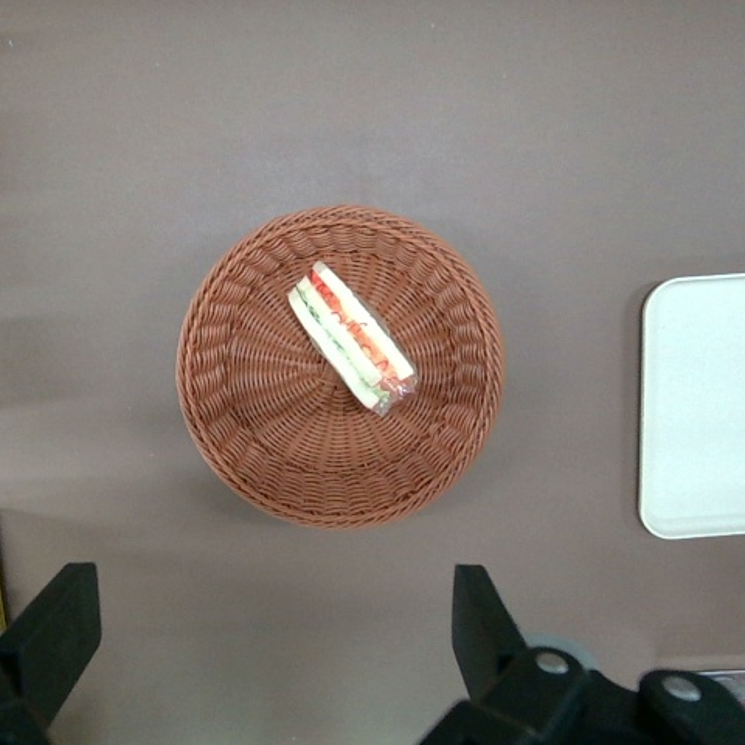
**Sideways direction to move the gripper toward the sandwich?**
right

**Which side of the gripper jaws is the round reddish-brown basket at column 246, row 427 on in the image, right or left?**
left

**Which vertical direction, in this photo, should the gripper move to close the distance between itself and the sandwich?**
up

